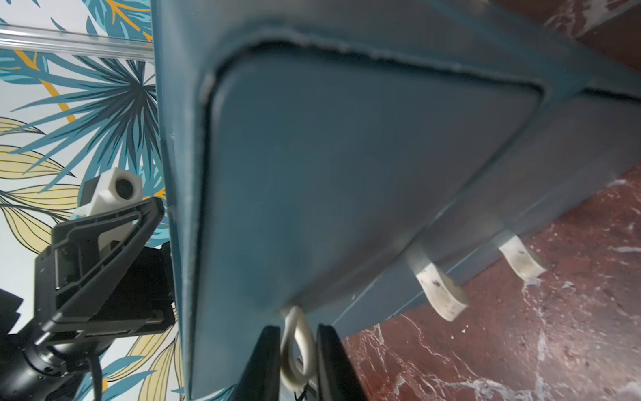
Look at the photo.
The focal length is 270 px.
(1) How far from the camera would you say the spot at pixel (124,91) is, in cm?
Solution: 61.9 cm
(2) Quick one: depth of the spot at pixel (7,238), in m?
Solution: 0.491 m
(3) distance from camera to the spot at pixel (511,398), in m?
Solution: 0.238 m
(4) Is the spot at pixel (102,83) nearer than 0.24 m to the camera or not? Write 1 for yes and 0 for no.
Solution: 0
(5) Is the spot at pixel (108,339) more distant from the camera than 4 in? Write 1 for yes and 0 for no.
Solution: 1
